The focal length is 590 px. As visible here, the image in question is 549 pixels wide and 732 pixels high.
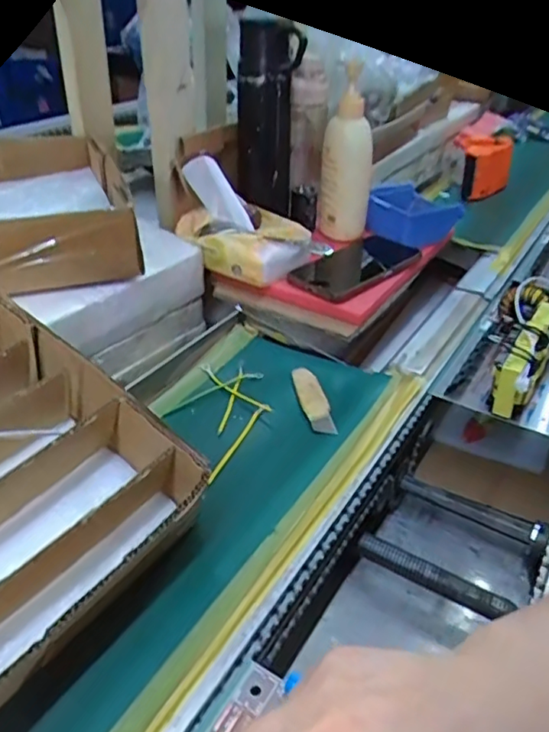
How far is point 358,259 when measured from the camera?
78.9 centimetres

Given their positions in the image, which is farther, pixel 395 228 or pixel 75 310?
pixel 395 228

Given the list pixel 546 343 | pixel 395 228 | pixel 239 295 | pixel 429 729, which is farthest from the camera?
pixel 395 228

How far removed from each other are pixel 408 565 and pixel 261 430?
0.160m

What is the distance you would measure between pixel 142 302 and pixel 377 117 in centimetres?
67.0

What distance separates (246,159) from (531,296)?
1.241ft

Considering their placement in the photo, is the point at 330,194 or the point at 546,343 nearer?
the point at 546,343

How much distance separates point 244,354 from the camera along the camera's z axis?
1.877 feet

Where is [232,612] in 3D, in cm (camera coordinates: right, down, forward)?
(-2.4, 14.1, 33.5)

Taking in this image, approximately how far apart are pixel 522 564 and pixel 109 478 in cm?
35.5

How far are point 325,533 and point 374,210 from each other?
47.4 cm

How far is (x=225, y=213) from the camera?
684 millimetres

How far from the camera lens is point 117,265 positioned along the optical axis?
565 mm

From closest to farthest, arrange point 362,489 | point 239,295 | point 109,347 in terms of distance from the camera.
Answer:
point 362,489 → point 109,347 → point 239,295

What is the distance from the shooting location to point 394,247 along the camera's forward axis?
2.467ft

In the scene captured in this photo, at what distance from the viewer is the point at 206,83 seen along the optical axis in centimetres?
92.5

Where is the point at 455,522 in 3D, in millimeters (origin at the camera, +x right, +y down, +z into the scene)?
(166, 144, 539)

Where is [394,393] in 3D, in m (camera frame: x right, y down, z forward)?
(0.104, 0.024, 0.505)

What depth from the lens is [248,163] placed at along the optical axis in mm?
738

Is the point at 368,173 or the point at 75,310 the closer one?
the point at 75,310

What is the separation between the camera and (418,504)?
1.824 feet

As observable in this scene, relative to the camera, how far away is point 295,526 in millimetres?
384

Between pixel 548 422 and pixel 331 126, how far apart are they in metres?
0.442
